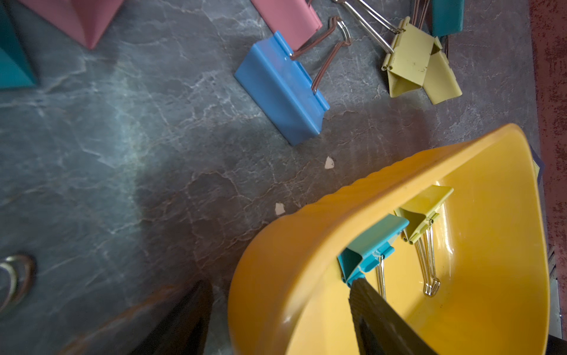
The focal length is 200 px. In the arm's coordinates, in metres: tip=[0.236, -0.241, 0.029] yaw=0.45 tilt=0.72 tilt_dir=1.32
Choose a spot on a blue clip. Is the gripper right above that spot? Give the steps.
Blue clip: at (274, 78)
Going straight down, the gripper lands at: (263, 272)
Gap right in the picture ~ -0.005 m (as if seen from straight overhead; perspective puts the point's pixel right of the landing spot)
Gap up in the picture ~ 0.095 m
Picture right, in the arm's axes = (cos(yaw), sin(yaw)) = (cos(0.45), sin(0.45)) = (0.900, 0.435)
Picture up, in the arm's axes = (-sin(yaw), cos(yaw)) = (-0.435, 0.900)
Move = gap right * picture right + gap up * picture up = -0.005 * (0.900, 0.435) + 0.095 * (-0.435, 0.900) = (-0.046, 0.083) m
New position = tip + move = (0.236, -0.241) + (-0.046, 0.083) = (0.190, -0.158) m
Distance to move = sqrt((-0.046)**2 + 0.083**2) = 0.095 m
Lined up (within 0.02 m)? 0.095 >= 0.02, so no
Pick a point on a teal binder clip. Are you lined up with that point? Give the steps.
Teal binder clip: at (365, 254)
Going straight down, the gripper lands at: (263, 272)
Gap right in the picture ~ 0.054 m
Gap up in the picture ~ 0.008 m
Picture right, in the arm's axes = (cos(yaw), sin(yaw)) = (cos(0.45), sin(0.45)) = (0.900, 0.435)
Picture up, in the arm's axes = (-sin(yaw), cos(yaw)) = (-0.435, 0.900)
Move = gap right * picture right + gap up * picture up = 0.054 * (0.900, 0.435) + 0.008 * (-0.435, 0.900) = (0.045, 0.031) m
New position = tip + move = (0.236, -0.241) + (0.045, 0.031) = (0.281, -0.210) m
Distance to move = sqrt(0.045**2 + 0.031**2) = 0.055 m
Lined up (within 0.02 m)? 0.055 >= 0.02, so no
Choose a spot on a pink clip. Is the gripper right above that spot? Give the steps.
Pink clip: at (290, 16)
Going straight down, the gripper lands at: (263, 272)
Gap right in the picture ~ 0.011 m
Gap up in the picture ~ 0.137 m
Picture right, in the arm's axes = (cos(yaw), sin(yaw)) = (cos(0.45), sin(0.45)) = (0.900, 0.435)
Picture up, in the arm's axes = (-sin(yaw), cos(yaw)) = (-0.435, 0.900)
Move = gap right * picture right + gap up * picture up = 0.011 * (0.900, 0.435) + 0.137 * (-0.435, 0.900) = (-0.050, 0.128) m
New position = tip + move = (0.236, -0.241) + (-0.050, 0.128) = (0.186, -0.113) m
Distance to move = sqrt((-0.050)**2 + 0.128**2) = 0.137 m
Lined up (within 0.02 m)? 0.137 >= 0.02, so no
